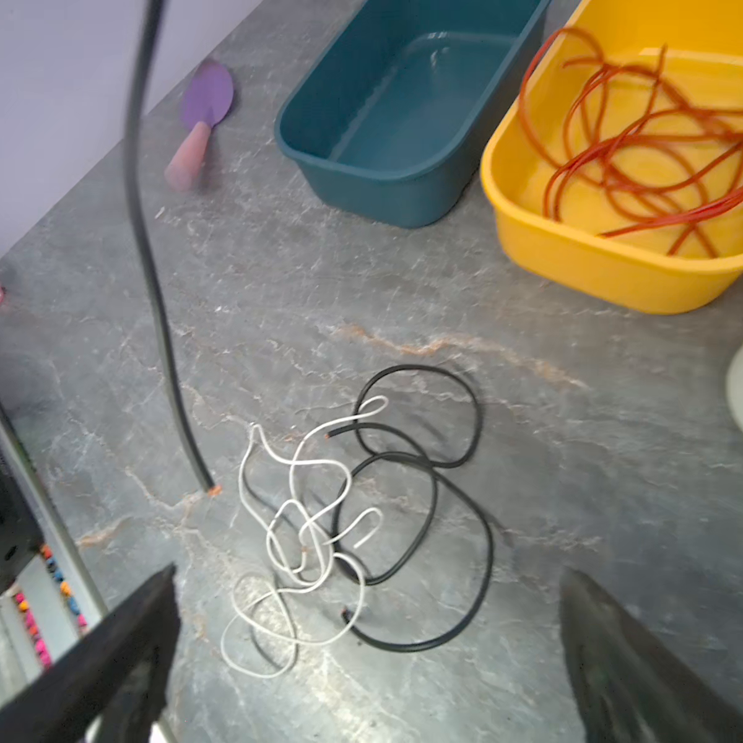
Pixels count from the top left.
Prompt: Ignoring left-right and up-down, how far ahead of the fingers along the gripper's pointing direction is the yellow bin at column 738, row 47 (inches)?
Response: 11.9

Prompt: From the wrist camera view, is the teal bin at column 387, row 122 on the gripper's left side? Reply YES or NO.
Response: NO

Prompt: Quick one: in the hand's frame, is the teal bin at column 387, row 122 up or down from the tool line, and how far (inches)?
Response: 3.8 up

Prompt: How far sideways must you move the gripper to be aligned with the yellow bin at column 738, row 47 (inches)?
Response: 10.9 right

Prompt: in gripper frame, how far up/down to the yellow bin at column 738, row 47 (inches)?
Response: 5.5 up

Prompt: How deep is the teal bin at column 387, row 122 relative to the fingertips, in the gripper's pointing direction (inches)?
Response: 15.3

